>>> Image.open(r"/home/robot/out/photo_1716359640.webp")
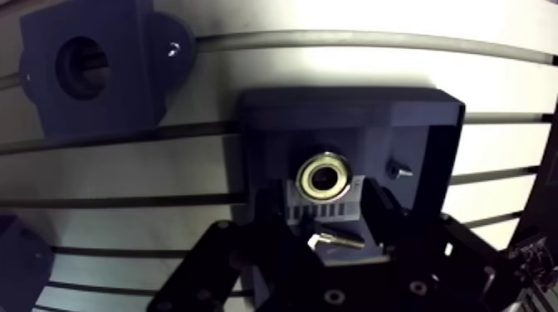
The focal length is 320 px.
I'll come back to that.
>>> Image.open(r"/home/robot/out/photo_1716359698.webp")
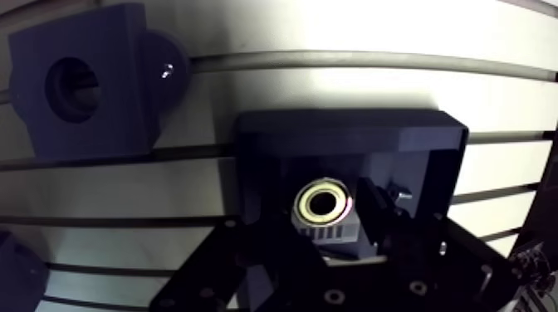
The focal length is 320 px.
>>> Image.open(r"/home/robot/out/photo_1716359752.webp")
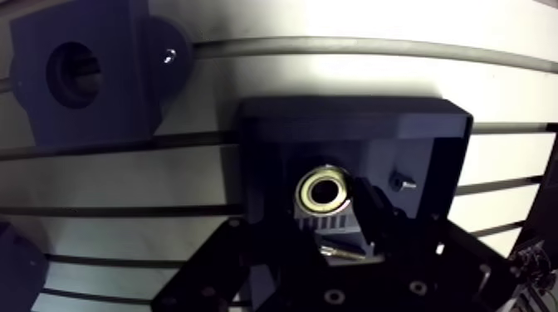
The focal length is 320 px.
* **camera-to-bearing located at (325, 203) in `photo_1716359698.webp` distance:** 18.3 cm.
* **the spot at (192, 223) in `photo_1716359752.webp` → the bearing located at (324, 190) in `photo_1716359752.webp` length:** 8.9 cm.
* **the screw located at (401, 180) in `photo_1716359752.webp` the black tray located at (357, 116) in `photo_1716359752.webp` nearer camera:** The black tray.
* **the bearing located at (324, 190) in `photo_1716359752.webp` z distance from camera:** 18.1 cm.
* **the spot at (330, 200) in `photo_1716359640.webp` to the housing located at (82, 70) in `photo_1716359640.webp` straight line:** 17.1 cm.
